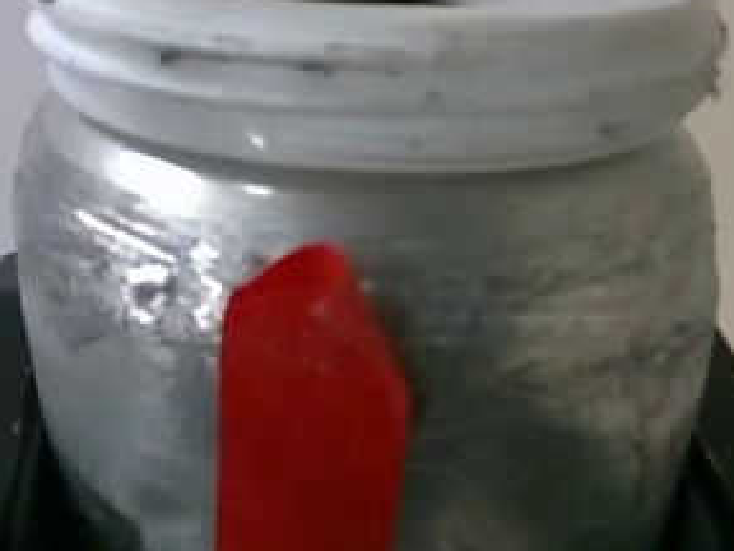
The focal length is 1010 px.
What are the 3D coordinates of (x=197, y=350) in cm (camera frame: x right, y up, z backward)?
(-1.0, -0.4, -5.6)

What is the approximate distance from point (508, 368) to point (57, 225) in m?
0.027

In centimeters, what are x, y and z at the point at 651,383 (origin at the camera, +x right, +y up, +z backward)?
(1.6, -0.6, -6.2)

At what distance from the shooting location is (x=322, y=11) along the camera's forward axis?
5.2 centimetres

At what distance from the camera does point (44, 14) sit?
0.058 metres

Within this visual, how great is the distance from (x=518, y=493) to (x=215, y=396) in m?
0.018

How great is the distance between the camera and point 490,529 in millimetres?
60

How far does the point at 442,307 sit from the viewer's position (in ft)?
0.183

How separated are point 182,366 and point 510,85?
24 millimetres

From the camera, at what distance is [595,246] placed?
2.29 inches

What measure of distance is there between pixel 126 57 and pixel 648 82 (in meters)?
0.029

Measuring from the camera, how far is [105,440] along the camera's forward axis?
59 millimetres

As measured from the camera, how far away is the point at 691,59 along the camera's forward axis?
0.196 ft

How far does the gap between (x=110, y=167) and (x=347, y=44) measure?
0.016m

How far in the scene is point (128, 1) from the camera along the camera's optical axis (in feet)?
0.175

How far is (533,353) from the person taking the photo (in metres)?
0.058

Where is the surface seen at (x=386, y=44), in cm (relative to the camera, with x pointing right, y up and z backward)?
(0.1, 1.2, -5.1)
